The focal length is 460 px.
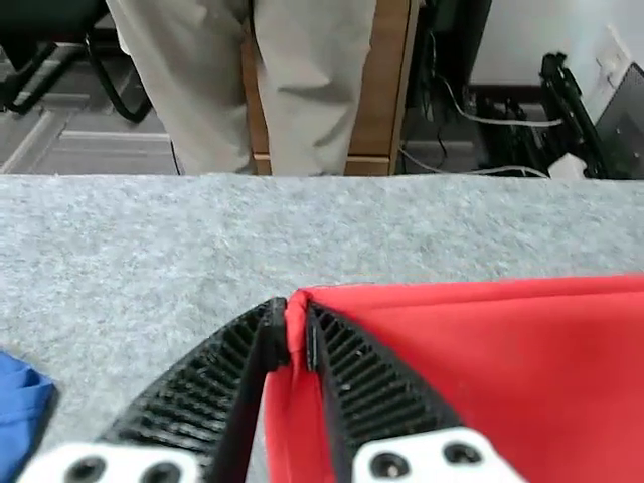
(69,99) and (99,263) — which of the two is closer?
(99,263)

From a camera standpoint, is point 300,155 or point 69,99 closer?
point 300,155

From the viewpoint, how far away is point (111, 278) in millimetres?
313

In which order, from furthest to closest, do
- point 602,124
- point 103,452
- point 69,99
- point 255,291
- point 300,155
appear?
point 69,99 > point 602,124 > point 300,155 > point 255,291 > point 103,452

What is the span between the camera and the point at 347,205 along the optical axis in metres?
0.329

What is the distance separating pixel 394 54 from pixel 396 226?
540 mm

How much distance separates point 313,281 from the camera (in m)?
0.290

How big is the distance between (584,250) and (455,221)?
3.06 inches

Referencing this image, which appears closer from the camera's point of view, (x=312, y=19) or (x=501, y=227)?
(x=501, y=227)

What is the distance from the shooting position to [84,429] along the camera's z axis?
0.250 m

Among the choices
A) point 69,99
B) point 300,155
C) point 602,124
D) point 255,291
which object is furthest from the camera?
point 69,99

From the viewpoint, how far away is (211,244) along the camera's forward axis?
32.1 cm

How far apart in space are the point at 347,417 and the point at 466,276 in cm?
21.3

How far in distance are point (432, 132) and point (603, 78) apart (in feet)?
1.311

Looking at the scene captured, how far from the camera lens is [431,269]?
0.287 meters

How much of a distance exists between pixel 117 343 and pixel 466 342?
8.51 inches

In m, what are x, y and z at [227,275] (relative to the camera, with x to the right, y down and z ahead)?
(-0.055, 0.025, 0.302)

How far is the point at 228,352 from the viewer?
106mm

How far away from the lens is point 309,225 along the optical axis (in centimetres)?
32.1

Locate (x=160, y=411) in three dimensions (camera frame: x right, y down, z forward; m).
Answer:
(-0.029, 0.033, 0.088)

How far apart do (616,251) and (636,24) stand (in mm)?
837

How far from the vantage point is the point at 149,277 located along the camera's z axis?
0.309 meters

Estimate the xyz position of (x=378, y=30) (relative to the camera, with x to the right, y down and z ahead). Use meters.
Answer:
(0.108, -0.329, 0.727)
